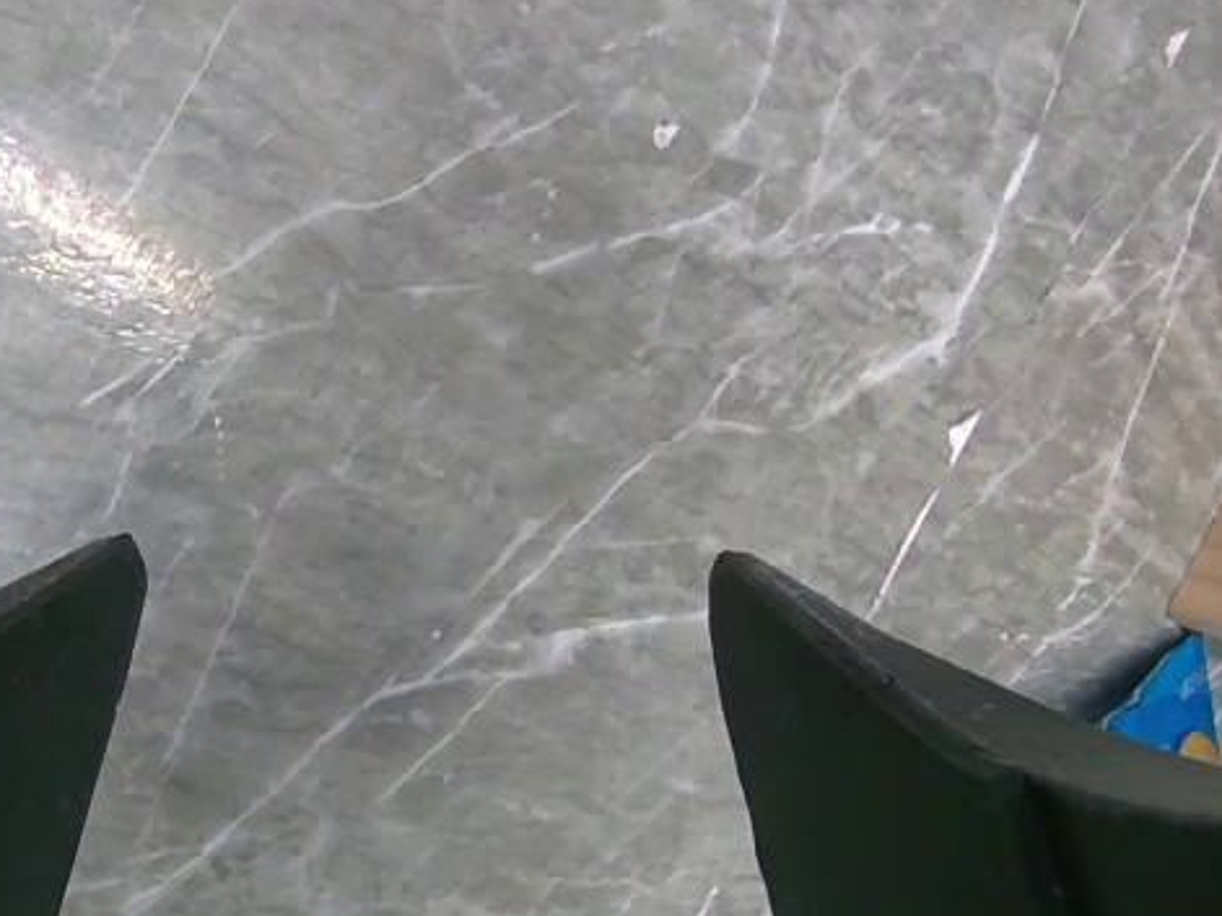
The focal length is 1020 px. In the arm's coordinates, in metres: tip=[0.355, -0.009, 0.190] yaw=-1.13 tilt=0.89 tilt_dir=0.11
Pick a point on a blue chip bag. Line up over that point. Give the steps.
Blue chip bag: pixel (1166, 714)
Where the gripper would land: (236, 473)
Error right in the image: about 0.377 m
Error up in the image: about -0.106 m
Image right, in the arm's axes = (cos(yaw), sin(yaw)) = (cos(-1.13), sin(-1.13)) = (0.427, -0.904)
Image up, in the arm's axes = (-sin(yaw), cos(yaw)) = (0.904, 0.427)
Move = error right * image right + error up * image up = 0.377 * (0.427, -0.904) + (-0.106) * (0.904, 0.427) = (0.065, -0.386) m
Goal = tip + move = (0.355, -0.009) + (0.065, -0.386) = (0.420, -0.395) m
Length of the move = sqrt(0.065^2 + (-0.386)^2) = 0.391 m
Lined up before moving (within 0.02 m)? 0.391 >= 0.02, so no
